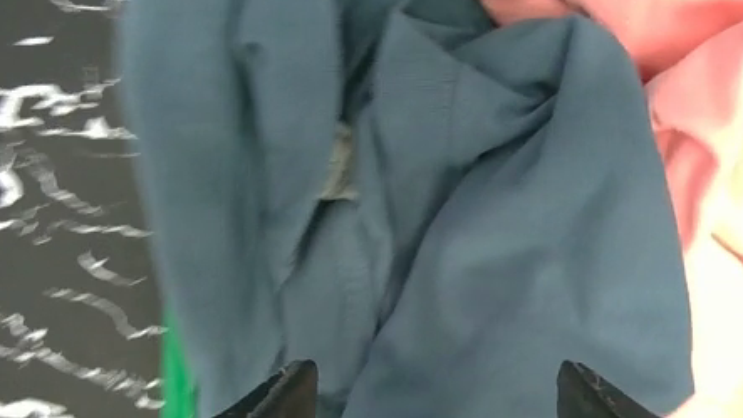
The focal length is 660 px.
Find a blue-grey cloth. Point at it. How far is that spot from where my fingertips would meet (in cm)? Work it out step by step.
Where the fingertips would meet: pixel (434, 380), depth ≈ 14.9 cm
Blue-grey cloth: pixel (478, 237), depth ≈ 18.8 cm
Ahead = object depth − fingertip depth = 18.8 − 14.9 = 3.9 cm
Right of the fingertips ≈ 1.2 cm
Down from the fingertips ≈ -3.6 cm
Total distance = √(ahead² + right² + down²) = √(3.9² + 1.2² + (-3.6)²) = 5.4 cm
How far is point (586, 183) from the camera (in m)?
0.179
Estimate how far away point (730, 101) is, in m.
0.160
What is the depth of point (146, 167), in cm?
18.9
